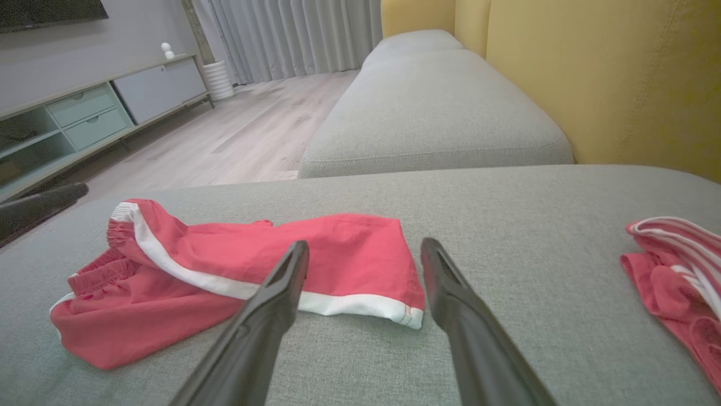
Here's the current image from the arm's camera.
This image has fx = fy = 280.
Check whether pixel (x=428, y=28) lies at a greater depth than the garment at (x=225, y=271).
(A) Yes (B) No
A
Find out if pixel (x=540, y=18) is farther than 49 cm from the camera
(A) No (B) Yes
B
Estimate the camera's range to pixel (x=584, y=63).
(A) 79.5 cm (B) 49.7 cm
B
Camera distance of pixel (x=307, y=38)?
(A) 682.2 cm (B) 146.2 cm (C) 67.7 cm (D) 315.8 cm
D
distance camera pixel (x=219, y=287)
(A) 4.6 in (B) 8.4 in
B
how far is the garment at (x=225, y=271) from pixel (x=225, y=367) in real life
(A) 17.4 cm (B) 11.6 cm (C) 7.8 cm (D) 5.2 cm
A
